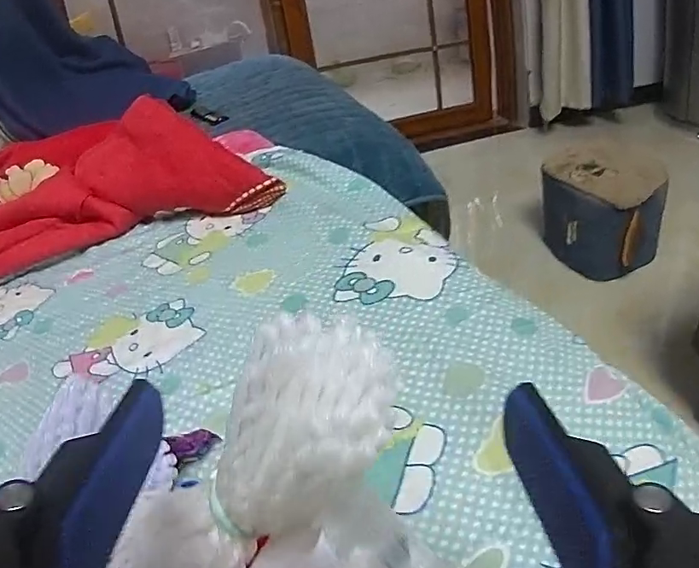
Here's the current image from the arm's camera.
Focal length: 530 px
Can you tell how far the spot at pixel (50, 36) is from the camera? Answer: 117.5 centimeters
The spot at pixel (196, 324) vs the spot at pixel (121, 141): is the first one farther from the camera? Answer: No
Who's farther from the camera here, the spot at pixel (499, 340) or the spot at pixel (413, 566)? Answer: The spot at pixel (499, 340)
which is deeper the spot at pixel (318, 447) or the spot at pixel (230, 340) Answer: The spot at pixel (230, 340)
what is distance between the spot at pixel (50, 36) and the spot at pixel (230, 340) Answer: 132.1 centimeters
